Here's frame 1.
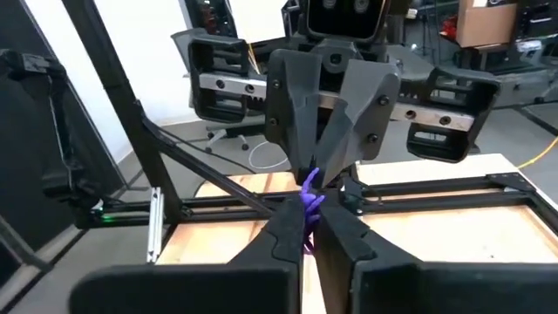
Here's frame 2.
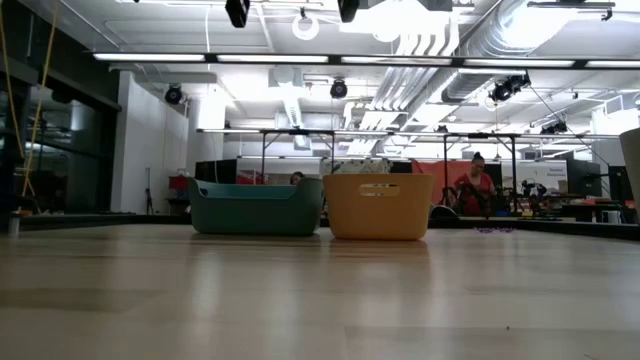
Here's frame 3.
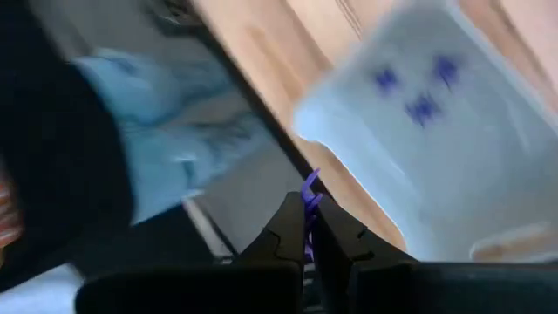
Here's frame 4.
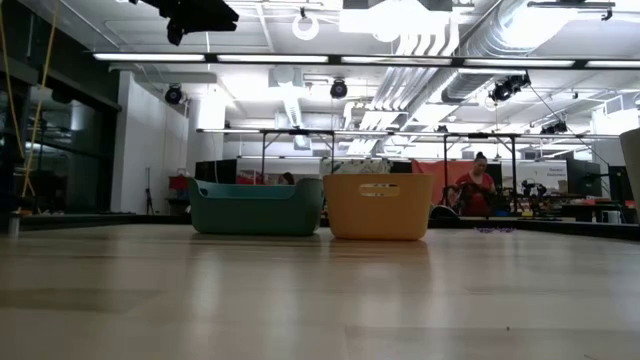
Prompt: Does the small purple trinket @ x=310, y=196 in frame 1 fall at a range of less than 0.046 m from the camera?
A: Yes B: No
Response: B: No

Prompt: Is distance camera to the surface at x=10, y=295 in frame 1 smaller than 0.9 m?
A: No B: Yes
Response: A: No

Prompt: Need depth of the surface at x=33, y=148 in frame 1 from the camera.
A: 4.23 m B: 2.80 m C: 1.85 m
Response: C: 1.85 m

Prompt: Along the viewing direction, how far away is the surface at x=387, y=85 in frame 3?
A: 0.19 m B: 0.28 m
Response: B: 0.28 m

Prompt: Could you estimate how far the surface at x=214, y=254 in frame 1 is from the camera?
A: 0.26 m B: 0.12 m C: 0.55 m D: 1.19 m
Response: C: 0.55 m

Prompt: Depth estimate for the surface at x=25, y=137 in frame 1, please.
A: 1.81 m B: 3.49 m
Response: A: 1.81 m

